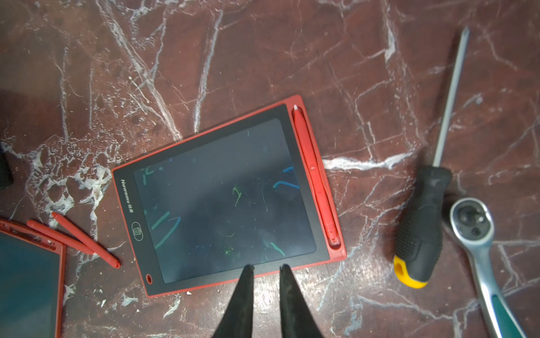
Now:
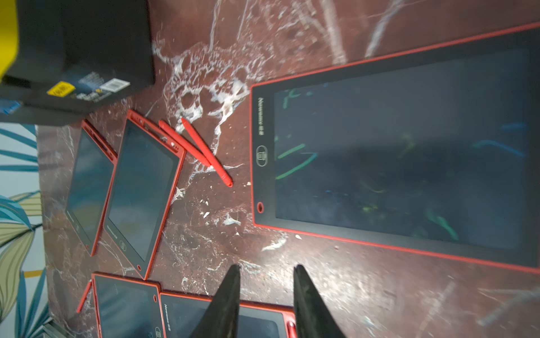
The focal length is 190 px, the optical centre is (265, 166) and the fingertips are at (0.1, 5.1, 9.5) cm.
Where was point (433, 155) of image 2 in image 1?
[254, 198]
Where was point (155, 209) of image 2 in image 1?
[46, 316]
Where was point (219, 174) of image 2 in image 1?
[104, 258]
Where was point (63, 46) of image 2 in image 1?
out of view
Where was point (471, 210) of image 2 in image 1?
[286, 231]
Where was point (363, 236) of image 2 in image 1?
[233, 275]
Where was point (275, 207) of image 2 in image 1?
[161, 274]
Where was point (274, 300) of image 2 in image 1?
out of view
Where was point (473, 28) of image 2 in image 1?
[251, 106]
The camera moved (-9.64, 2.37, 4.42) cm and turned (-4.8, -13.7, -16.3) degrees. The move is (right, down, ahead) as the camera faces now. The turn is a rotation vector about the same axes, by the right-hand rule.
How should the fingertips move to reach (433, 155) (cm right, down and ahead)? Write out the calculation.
Same point in image 1: (254, 198)
Lens distortion: small
Corrected for the turn = (254, 198) rotated by (4.8, 13.7, 16.3) degrees = (293, 184)
Shift in x = 293 - 433 = -140 px
Pixels from centre = 293 - 265 = 28 px
Depth = (focal length × move right - pixels from centre × move ahead) / shift = (190 × (-9.64) - 28 × 4.42) / (-140) = (-1831.6 - 123.76) / (-140) = -1955.36 / (-140) = 14.0 cm
Right of the camera = (x - centre x) × depth / focal length = (433 - 265) × 14.0 / 190 = 12.4 cm
Down from the camera = (y - centre y) × depth / focal length = (155 - 166) × 14.0 / 190 = -0.8 cm
Offset = (right, down, depth) - fingertips = (12.4, -0.8, 14.0) - (0.1, 5.1, 9.5) = (12.3, -5.9, 4.5) cm
Between the fingers? no
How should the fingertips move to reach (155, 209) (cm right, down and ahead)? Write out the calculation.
Same point in image 1: (46, 316)
Lens distortion: small
Corrected for the turn = (46, 316) rotated by (4.8, 13.7, 16.3) degrees = (115, 220)
Shift in x = 115 - 155 = -40 px
Pixels from centre = 115 - 265 = -150 px
Depth = (focal length × move right - pixels from centre × move ahead) / shift = (190 × (-9.64) - (-150) × 4.42) / (-40) = (-1831.6 - (-663)) / (-40) = -1168.6 / (-40) = 29.2 cm
Right of the camera ≈ -16.8 cm
Down from the camera ≈ 6.1 cm
Offset = (right, down, depth) - fingertips = (-16.8, 6.1, 29.2) - (0.1, 5.1, 9.5) = (-16.9, 1.0, 19.7) cm
Between the fingers? no
